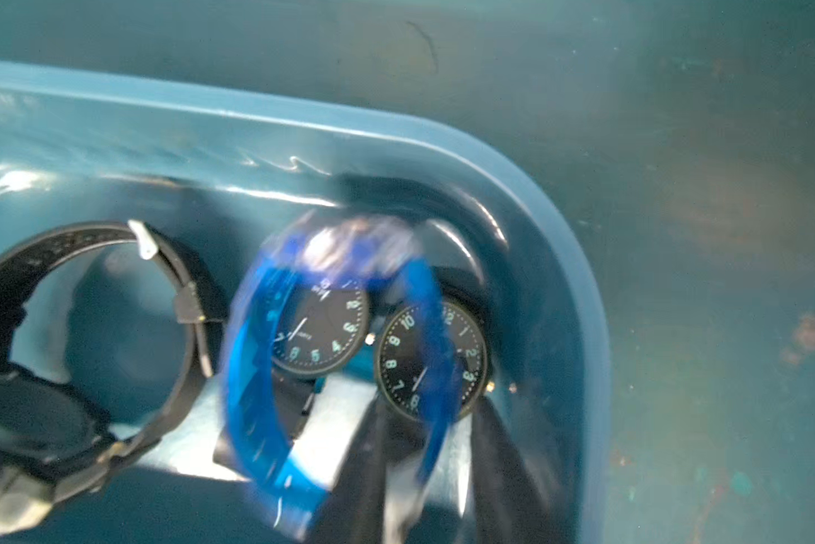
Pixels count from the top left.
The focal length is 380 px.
To face the chunky black watch at pixel (0,443) head-on, the hand should translate 0.116 m to the left and 0.010 m down.
